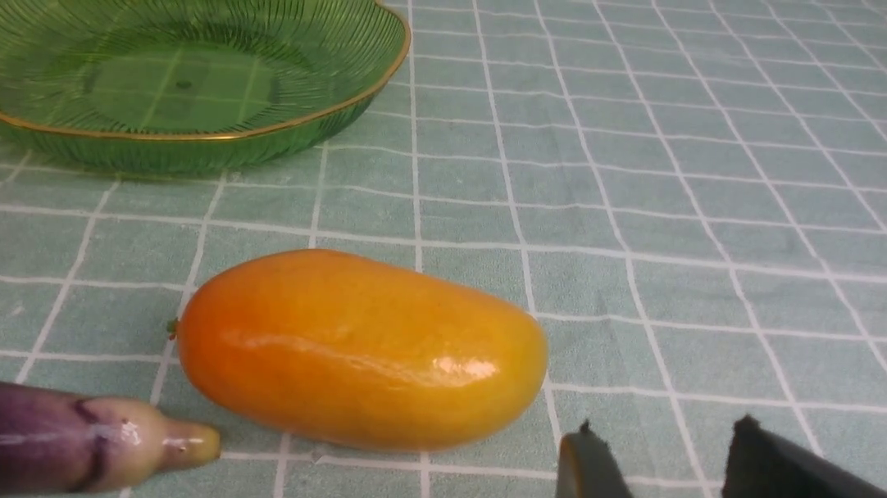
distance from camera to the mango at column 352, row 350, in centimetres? approximately 21.1 centimetres
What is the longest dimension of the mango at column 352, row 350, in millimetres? approximately 111 millimetres
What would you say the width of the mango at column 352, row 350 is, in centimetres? approximately 5.9 centimetres
